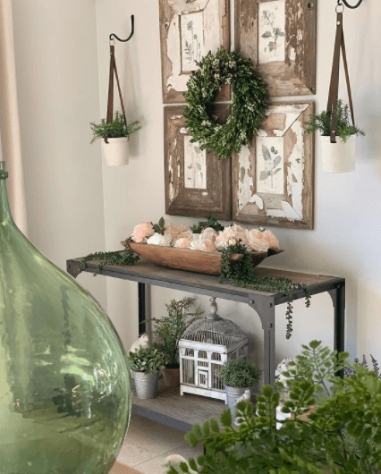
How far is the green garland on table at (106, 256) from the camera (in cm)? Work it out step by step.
Edges: (81, 270), (132, 251)
Physical span ≈ 24.8 cm
Span in pixels = √((132 − 81)² + (270 − 251)²) = 54 px
Focal length ≈ 690 px
Distance = focal length × physical span ÷ span in pixels = 690 × 24.8 ÷ 54 = 316.9 cm
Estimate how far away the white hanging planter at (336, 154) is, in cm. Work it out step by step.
Edges: (337, 136), (337, 173)
Physical span ≈ 13.7 cm
Span in pixels = 173 − 136 = 37 px
Distance = focal length × physical span ÷ span in pixels = 690 × 13.7 ÷ 37 = 255.5 cm
